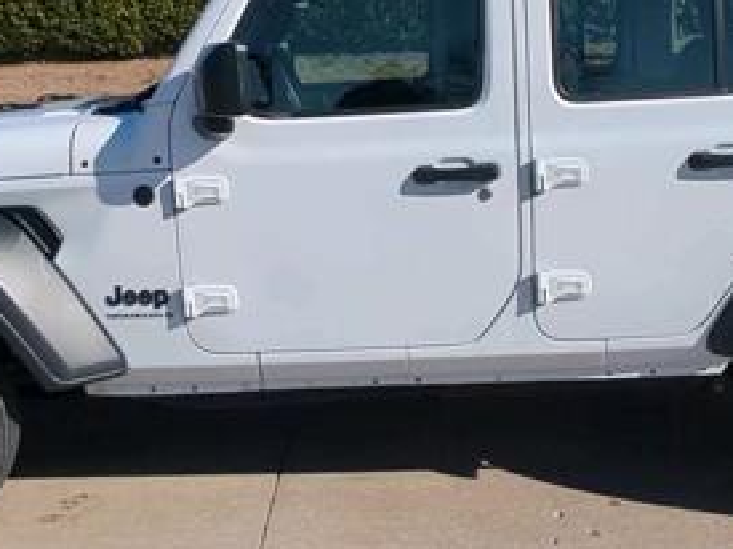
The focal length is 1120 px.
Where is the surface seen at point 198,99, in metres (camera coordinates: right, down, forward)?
(-0.50, -0.53, 3.38)

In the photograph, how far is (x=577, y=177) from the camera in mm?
3355

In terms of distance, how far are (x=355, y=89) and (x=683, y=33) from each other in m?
1.02

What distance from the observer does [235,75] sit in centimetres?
324

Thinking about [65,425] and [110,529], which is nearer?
[110,529]

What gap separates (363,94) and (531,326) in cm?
89

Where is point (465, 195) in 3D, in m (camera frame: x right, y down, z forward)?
(0.30, -0.24, 3.40)

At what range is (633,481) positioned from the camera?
3859 millimetres

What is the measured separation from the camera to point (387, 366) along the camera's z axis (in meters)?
3.58

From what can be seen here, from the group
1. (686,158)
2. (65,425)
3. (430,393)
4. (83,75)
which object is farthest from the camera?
(83,75)

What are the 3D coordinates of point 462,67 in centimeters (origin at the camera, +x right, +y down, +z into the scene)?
(29, -63, 339)

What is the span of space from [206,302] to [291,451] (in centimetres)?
95

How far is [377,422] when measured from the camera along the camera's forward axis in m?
4.51

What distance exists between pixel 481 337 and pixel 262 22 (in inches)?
47.1

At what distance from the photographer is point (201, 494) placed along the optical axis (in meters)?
3.96

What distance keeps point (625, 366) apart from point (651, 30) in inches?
41.7

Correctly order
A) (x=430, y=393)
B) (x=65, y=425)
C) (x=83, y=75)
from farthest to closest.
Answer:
1. (x=83, y=75)
2. (x=65, y=425)
3. (x=430, y=393)

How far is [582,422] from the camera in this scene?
173 inches

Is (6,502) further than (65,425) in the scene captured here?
No

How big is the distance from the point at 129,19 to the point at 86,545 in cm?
1111

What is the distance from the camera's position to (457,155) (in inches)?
133

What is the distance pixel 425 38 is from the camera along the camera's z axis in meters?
3.42
